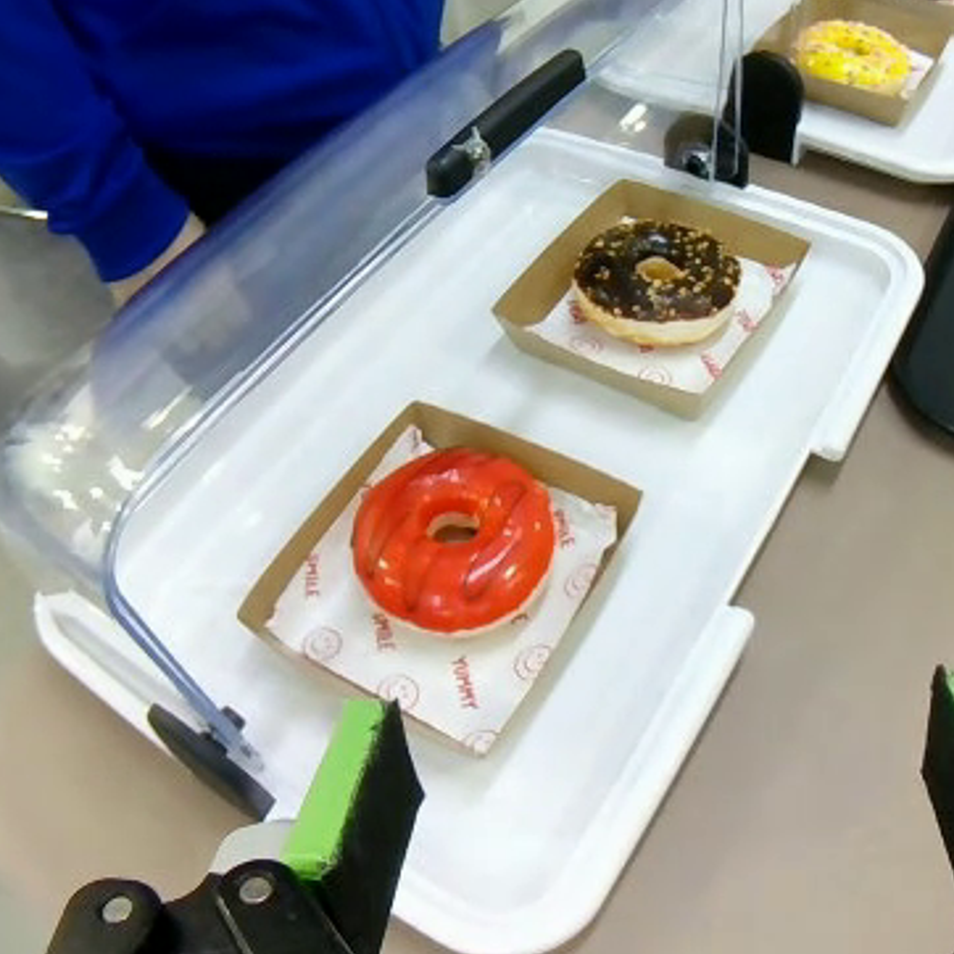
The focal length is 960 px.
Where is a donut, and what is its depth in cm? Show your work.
Pixel: (446, 583)
Edges: (351, 541), (554, 541)
Apparent size = 554 - 351 = 203 px
Real size ≈ 9.1 cm
Distance from the camera = focal length · real size / apparent size = 960 · 9.1 / 203 = 43.0 cm
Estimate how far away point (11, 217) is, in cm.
232.0
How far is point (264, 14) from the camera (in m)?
0.593
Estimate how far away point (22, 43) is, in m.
0.495
